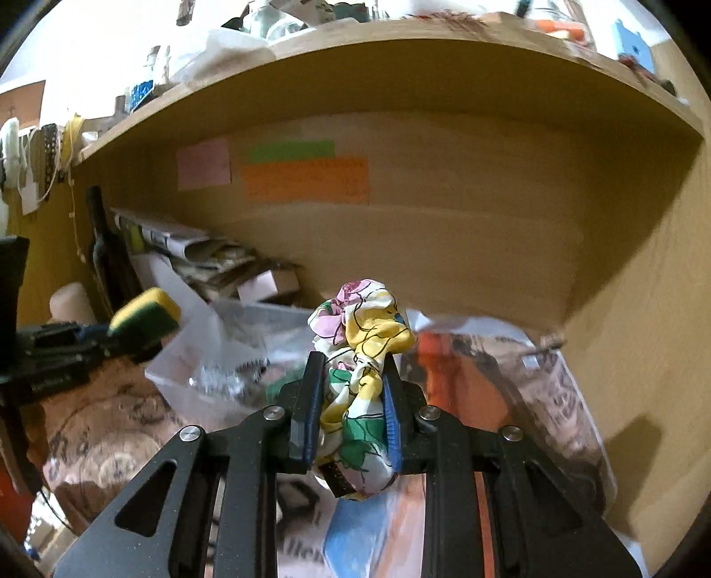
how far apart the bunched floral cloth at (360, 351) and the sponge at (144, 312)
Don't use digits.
Seventeen centimetres
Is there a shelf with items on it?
Yes, a curved wooden shelf at the top holds various items.
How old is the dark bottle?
Can't tell from the photo.
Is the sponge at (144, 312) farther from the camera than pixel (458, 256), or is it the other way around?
Pixel (458, 256)
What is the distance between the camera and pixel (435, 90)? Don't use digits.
Twenty centimetres
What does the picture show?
Black gripper jaws hold a bunched patterned cloth in front of a cluttered wooden workspace with a clear plastic bin, a dark bottle and a sponge.
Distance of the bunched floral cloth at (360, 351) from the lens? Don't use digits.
Twelve centimetres
